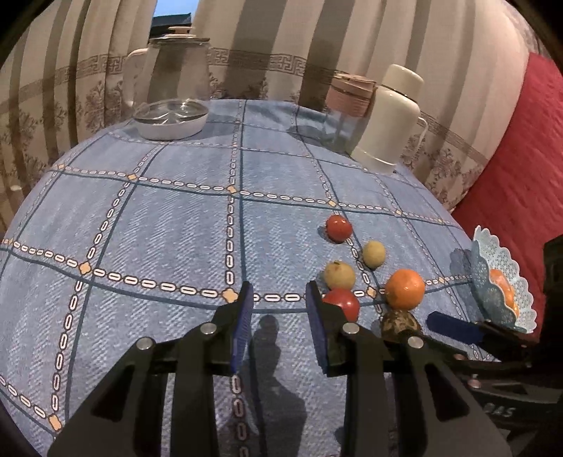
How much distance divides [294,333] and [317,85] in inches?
23.62

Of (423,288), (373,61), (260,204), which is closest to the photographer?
(423,288)

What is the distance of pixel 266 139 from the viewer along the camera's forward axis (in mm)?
378

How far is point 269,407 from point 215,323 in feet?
0.23

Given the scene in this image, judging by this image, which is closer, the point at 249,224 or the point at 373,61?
the point at 249,224

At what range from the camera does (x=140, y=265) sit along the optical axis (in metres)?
0.14

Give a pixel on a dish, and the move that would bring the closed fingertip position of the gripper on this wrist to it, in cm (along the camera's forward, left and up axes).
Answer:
(171,118), offset (18.2, 19.0, 23.7)

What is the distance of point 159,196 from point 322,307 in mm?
196

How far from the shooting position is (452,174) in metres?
0.72

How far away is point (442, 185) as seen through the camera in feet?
2.35

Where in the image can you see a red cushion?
(521, 158)

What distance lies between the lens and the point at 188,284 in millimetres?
148

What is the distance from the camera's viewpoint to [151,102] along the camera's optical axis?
0.31 meters

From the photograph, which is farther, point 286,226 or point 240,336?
point 286,226

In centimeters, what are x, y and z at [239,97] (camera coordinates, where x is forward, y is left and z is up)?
(49.7, 10.6, 36.4)

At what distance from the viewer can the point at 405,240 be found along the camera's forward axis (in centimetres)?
25.5

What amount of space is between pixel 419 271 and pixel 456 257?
0.426 ft

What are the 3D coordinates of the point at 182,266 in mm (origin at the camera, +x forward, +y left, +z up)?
(157, 76, -27)

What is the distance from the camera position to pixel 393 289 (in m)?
0.16
